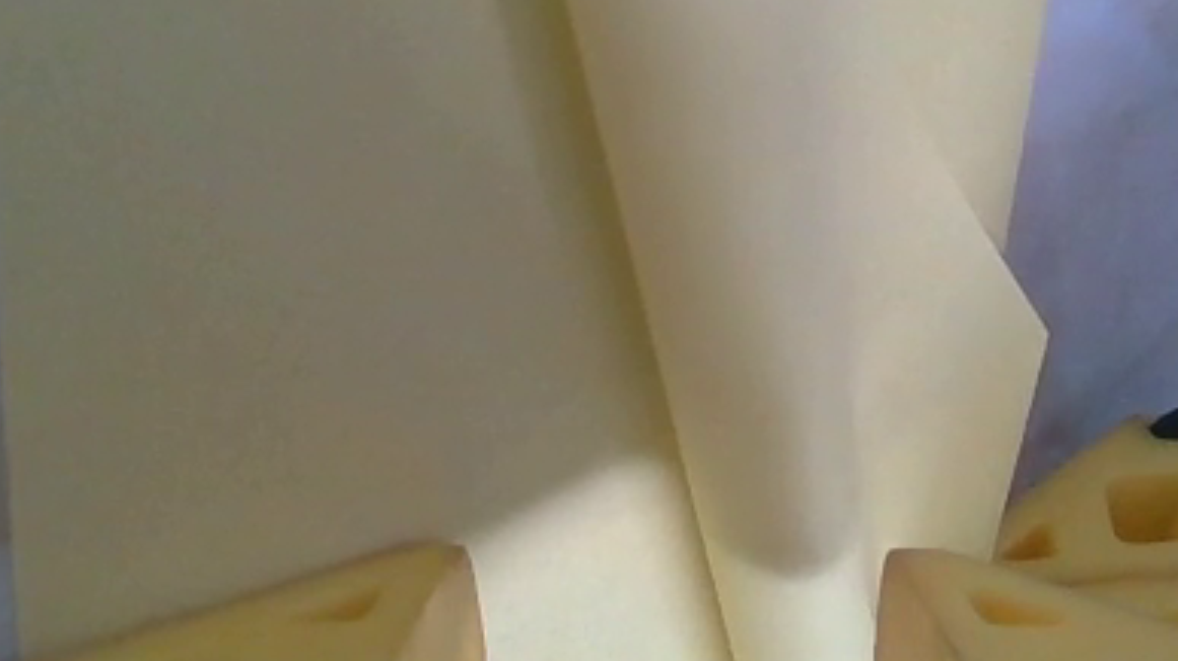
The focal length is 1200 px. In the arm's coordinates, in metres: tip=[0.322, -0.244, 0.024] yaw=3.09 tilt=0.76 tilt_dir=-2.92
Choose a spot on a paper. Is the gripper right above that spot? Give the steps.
Paper: pixel (321, 287)
Where the gripper would land: (581, 544)
Error right in the picture ≈ -0.021 m
Error up in the picture ≈ 0.028 m
Picture right, in the arm's axes = (cos(yaw), sin(yaw)) = (cos(3.09), sin(3.09)) = (-0.999, 0.052)
Picture up, in the arm's axes = (-sin(yaw), cos(yaw)) = (-0.052, -0.999)
Move = error right × picture right + error up × picture up = -0.021 × (-0.999, 0.052) + 0.028 × (-0.052, -0.999) = (0.020, -0.029) m
Goal = tip + move = (0.322, -0.244) + (0.020, -0.029) = (0.342, -0.273) m
Length of the move = √(0.020² + (-0.029)²) = 0.035 m
Lined up (within 0.02 m)? 0.035 ≥ 0.02, so no
